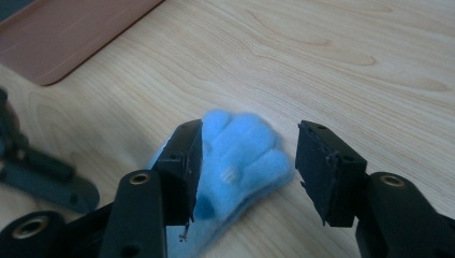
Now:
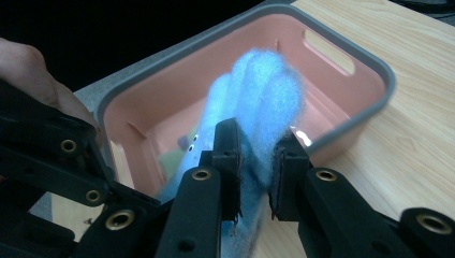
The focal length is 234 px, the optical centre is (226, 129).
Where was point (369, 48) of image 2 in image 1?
out of view
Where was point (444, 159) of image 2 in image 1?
out of view
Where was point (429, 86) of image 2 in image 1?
out of view
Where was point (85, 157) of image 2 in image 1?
on the gripper
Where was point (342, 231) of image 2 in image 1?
on the gripper
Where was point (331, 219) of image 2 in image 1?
on the gripper
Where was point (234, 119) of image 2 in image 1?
moved
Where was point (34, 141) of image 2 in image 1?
moved
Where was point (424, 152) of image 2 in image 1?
out of view
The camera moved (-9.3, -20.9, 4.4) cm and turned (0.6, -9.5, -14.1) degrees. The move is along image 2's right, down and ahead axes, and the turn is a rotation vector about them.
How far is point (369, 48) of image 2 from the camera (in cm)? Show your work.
Same point in image 1: out of view, so can't triangulate
Depth by eye ≈ 32.8 cm
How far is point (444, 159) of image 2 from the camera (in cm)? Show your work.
Same point in image 1: out of view, so can't triangulate
Depth by eye ≈ 23.2 cm
